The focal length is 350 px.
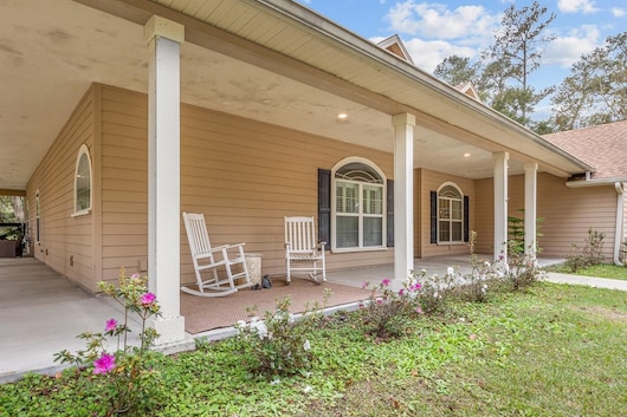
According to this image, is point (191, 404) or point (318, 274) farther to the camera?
point (318, 274)

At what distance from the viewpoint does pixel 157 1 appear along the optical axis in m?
2.23

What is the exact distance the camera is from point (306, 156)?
5963mm

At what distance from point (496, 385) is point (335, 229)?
429 cm

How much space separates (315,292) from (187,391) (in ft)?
8.35

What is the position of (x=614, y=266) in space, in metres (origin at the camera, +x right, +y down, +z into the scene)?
(6.90, 1.34, 8.36)

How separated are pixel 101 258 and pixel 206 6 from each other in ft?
9.45

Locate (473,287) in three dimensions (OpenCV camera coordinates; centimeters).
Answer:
(200, 100, 445)

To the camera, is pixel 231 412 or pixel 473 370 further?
pixel 473 370

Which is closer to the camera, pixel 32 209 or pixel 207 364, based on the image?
pixel 207 364

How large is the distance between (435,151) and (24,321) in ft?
23.1

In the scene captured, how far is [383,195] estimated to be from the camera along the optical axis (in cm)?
731

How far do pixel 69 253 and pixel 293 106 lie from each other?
4.08 m

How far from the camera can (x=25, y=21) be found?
8.53 ft

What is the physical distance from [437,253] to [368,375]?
7717 mm

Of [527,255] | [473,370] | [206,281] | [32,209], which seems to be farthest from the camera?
[32,209]

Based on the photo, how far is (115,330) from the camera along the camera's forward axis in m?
1.67

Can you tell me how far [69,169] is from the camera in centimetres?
510

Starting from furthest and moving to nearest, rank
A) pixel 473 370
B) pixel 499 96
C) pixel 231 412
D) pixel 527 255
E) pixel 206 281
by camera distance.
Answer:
pixel 499 96, pixel 527 255, pixel 206 281, pixel 473 370, pixel 231 412

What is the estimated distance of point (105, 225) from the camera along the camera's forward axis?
3745mm

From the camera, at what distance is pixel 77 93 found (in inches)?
159

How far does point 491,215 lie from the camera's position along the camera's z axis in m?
10.6

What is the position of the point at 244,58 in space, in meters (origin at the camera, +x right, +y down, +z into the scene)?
(-0.57, -1.23, 2.83)
